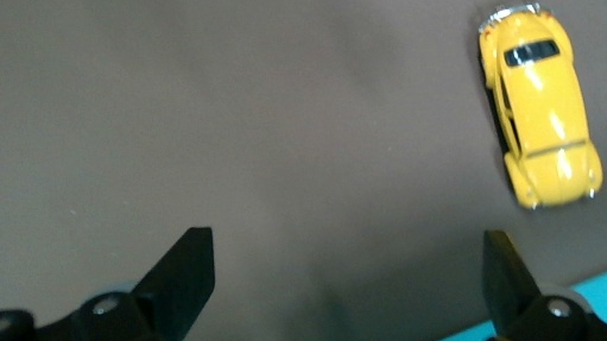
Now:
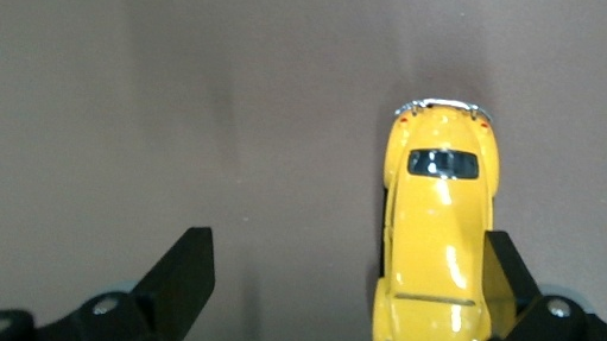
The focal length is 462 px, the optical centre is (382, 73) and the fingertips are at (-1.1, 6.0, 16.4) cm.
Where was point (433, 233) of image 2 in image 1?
[542, 102]
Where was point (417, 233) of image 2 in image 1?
[530, 106]
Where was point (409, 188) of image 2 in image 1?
[513, 78]
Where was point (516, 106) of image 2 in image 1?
out of view
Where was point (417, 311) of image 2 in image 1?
[545, 162]
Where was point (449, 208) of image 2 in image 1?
[547, 81]
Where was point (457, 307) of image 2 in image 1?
[575, 147]
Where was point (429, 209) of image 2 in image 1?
[533, 87]
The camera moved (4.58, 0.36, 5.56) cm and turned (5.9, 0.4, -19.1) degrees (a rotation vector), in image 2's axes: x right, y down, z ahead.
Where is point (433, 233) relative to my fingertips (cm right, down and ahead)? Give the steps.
Same point in image 1: (542, 102)
Lens distortion: small
Without the rotation = (542, 102) rotated by (-5.9, -0.4, 19.1) degrees = (515, 201)
Shift in x = 515 - 433 = 82 px
Pixels from centre = 515 - 382 = 133 px
Depth = (focal length * move right - pixels from centre * move ahead) / shift = (462 * 4.58 - 133 * 5.56) / 82 = (2115.96 - 739.48) / 82 = 1376.48 / 82 = 16.8 cm
Right of the camera = (x - centre x) * depth / focal length = (433 - 382) * 16.8 / 462 = 1.9 cm
Down from the camera = (y - centre y) * depth / focal length = (233 - 73) * 16.8 / 462 = 5.8 cm
Offset = (right, down, depth) - fingertips = (1.9, 5.8, 16.8) - (-1.1, 6.0, 16.4) = (3.0, -0.2, 0.4) cm
Would the fingertips close on that exact spot? maybe
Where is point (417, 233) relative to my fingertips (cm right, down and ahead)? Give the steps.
Same point in image 1: (530, 106)
Lens distortion: small
Without the rotation = (530, 106) rotated by (-5.9, -0.4, 19.1) degrees = (502, 201)
Shift in x = 502 - 417 = 85 px
Pixels from centre = 502 - 382 = 120 px
Depth = (focal length * move right - pixels from centre * move ahead) / shift = (462 * 4.58 - 120 * 5.56) / 85 = (2115.96 - 667.2) / 85 = 1448.76 / 85 = 17.0 cm
Right of the camera = (x - centre x) * depth / focal length = (417 - 382) * 17.0 / 462 = 1.3 cm
Down from the camera = (y - centre y) * depth / focal length = (233 - 73) * 17.0 / 462 = 5.9 cm
Offset = (right, down, depth) - fingertips = (1.3, 5.9, 17.0) - (-1.1, 6.0, 16.4) = (2.4, -0.1, 0.6) cm
Would the fingertips close on that exact spot? maybe
